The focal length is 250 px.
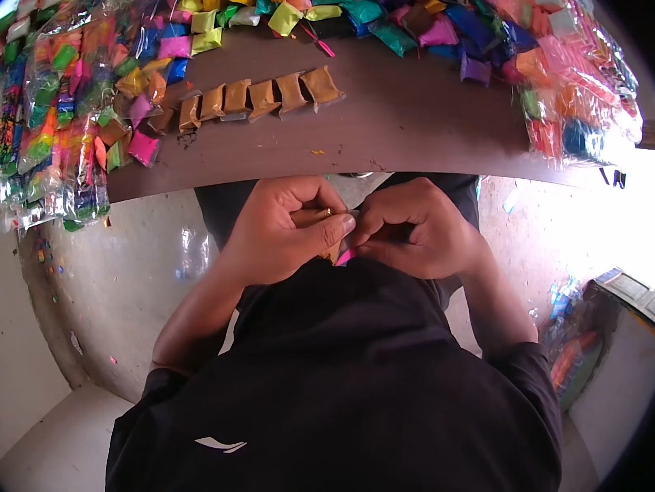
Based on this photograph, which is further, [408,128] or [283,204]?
[408,128]

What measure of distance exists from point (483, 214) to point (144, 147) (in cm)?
122.5

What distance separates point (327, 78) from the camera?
0.998 feet

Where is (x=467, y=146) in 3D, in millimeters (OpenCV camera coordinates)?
(229, -157, 337)

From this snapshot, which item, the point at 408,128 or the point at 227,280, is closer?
the point at 227,280

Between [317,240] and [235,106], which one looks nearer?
[317,240]

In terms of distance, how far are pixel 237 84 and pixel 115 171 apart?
0.325 metres

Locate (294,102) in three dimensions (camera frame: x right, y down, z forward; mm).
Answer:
(-43, -206, 319)

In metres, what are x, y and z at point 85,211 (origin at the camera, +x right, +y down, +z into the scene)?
(-0.503, -0.073, 0.340)

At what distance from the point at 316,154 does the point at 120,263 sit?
59.76 inches

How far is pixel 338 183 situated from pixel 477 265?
812 millimetres

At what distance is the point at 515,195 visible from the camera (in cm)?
95.1

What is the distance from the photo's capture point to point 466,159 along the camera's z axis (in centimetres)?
34.3

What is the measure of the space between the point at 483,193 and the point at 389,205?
102.8 centimetres

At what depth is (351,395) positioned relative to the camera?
18.5 cm

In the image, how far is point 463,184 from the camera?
423 mm

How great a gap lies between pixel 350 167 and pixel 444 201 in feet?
0.619

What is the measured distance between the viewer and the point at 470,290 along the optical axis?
0.278m

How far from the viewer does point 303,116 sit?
339mm

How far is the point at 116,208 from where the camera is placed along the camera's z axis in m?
1.095

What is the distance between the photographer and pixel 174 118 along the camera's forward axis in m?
0.347
